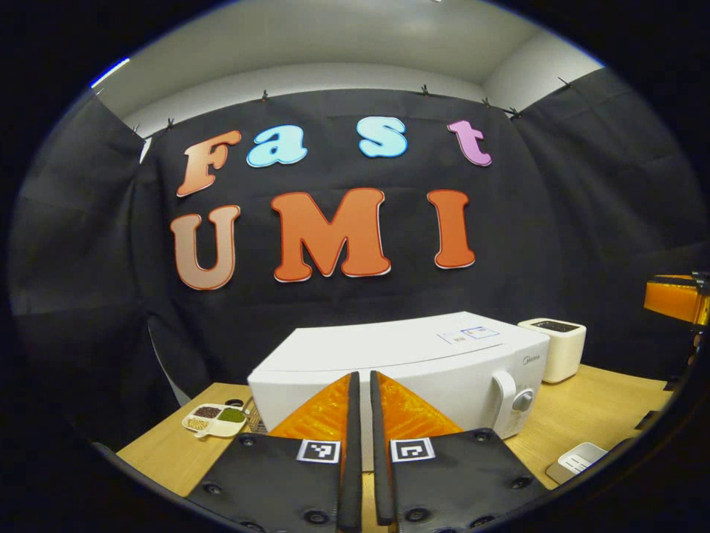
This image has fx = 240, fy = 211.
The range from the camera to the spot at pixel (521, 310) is 0.721 m.
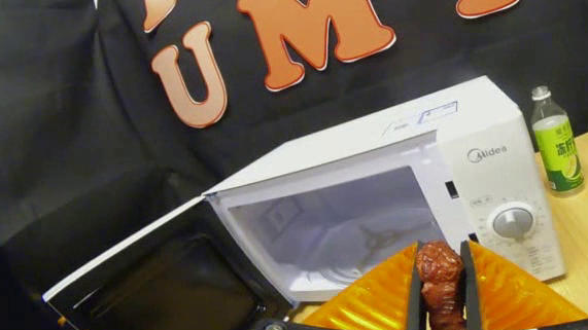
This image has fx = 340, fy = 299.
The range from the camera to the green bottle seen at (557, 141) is 0.380 m.
